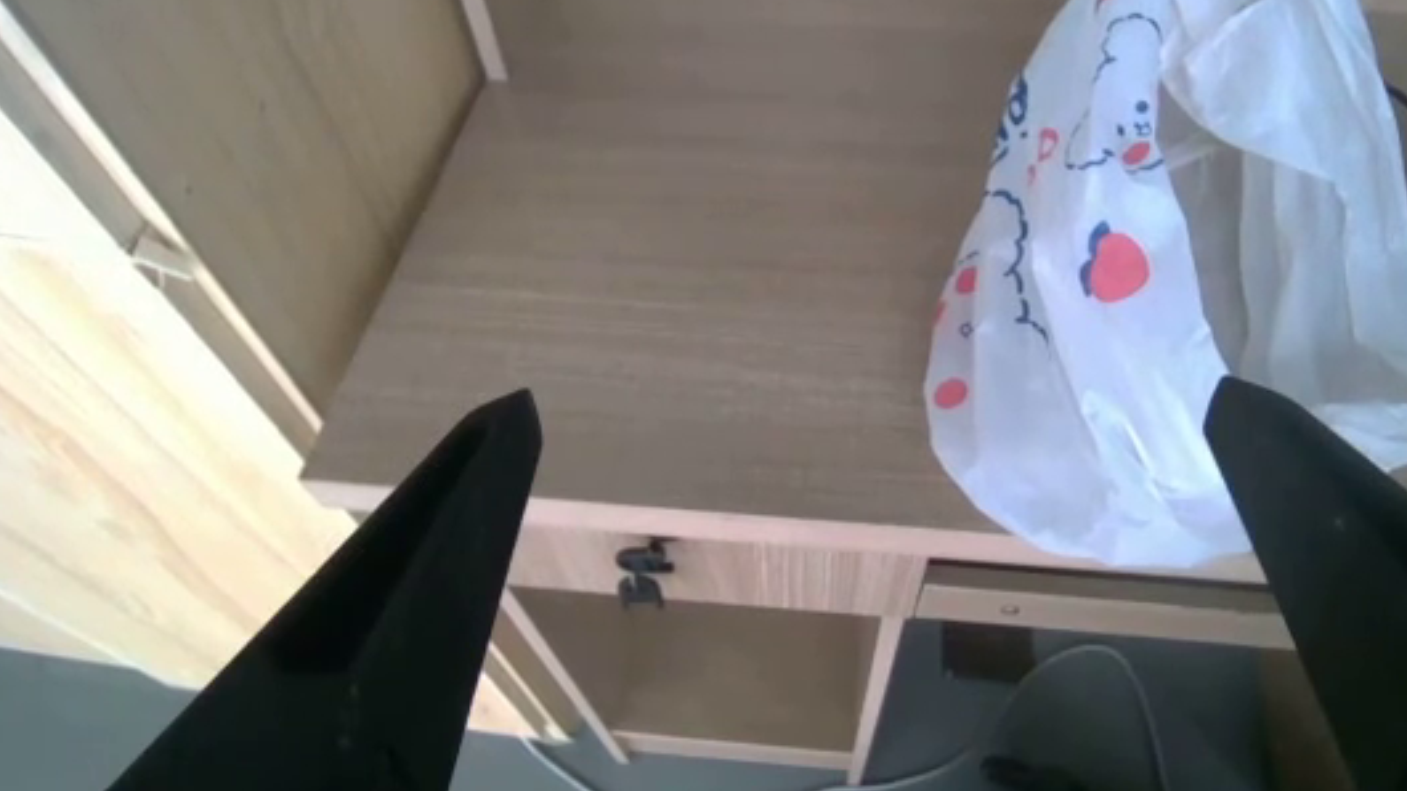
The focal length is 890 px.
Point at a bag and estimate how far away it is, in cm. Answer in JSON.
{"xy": [1134, 250], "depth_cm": 33.6}
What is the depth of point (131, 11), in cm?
35.0
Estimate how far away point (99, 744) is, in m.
1.09
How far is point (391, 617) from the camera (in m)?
0.09
